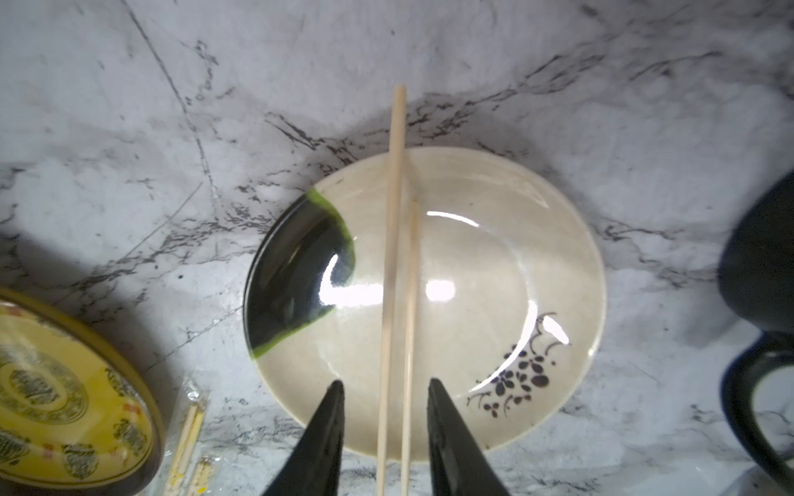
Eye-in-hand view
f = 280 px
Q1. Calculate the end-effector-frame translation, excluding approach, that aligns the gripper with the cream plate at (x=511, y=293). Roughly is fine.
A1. The in-plane displacement between the gripper axis and the cream plate at (x=511, y=293) amounts to 6 cm to the right and 1 cm up.

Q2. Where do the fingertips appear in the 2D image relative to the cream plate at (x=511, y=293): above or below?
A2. In the 2D image, the fingertips are below the cream plate at (x=511, y=293).

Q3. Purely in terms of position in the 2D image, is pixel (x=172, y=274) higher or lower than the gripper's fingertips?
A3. Pixel (x=172, y=274) is higher in the 2D image.

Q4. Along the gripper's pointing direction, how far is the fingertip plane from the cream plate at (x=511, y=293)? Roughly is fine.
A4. Only counting the approach direction, the cream plate at (x=511, y=293) is forward of the fingertip plane by 4 cm.

